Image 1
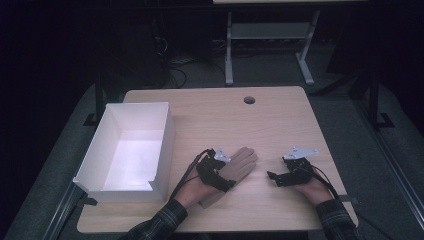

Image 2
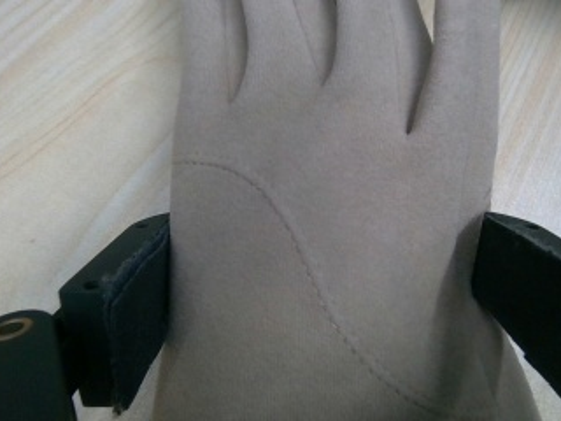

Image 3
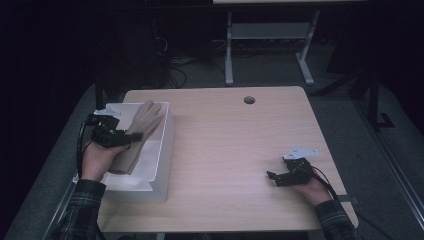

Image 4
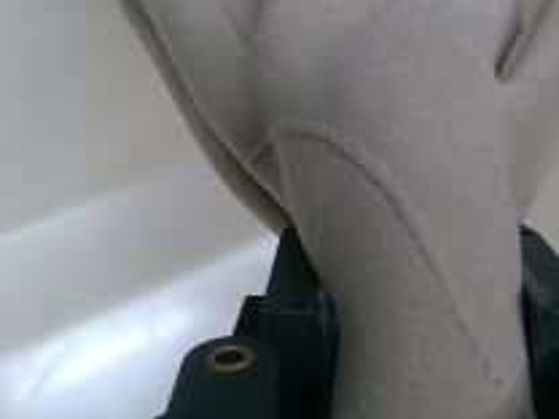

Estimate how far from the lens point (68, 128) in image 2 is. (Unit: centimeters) 12
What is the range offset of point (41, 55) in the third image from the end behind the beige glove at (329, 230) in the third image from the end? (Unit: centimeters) 5
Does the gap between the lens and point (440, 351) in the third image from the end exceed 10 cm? no
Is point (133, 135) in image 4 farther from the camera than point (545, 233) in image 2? yes
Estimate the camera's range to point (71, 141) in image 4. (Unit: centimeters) 24
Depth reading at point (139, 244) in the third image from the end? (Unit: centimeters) 8
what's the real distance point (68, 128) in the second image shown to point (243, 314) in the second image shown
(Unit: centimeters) 9
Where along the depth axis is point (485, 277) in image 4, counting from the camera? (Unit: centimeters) 8
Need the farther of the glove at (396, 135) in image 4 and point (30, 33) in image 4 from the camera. point (30, 33) in image 4
